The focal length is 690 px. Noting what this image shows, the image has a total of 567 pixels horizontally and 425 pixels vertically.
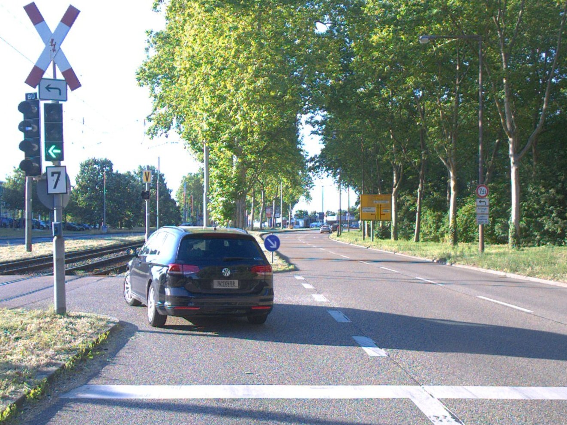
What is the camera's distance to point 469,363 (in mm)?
7836

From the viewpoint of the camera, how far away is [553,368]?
7.80m

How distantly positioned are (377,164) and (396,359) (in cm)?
7170

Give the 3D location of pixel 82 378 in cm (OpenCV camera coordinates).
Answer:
(-201, 157, 682)

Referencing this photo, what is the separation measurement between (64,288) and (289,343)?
9012 millimetres

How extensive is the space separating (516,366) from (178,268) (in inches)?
174

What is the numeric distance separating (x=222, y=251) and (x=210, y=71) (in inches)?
905

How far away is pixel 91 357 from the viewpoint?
7.69 m

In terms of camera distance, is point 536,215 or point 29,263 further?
point 536,215

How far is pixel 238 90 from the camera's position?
3117 cm

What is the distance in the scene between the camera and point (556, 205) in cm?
4735

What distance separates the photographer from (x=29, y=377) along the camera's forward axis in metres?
6.30

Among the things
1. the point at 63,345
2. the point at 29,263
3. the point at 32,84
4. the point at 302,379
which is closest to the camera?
the point at 302,379

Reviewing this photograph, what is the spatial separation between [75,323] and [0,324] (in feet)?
3.22

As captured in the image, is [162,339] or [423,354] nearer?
[423,354]

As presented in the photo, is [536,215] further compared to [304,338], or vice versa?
[536,215]

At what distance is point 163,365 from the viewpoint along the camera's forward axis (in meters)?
7.56

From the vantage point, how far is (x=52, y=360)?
710 centimetres

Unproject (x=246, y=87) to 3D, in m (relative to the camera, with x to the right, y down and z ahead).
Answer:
(-1.55, -4.99, 29.00)

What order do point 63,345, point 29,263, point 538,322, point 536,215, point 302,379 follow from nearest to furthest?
1. point 302,379
2. point 63,345
3. point 538,322
4. point 29,263
5. point 536,215

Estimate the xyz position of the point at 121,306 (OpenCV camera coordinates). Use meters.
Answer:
(-3.02, 1.67, 12.81)

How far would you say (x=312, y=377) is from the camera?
715 cm

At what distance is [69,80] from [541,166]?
43.0m
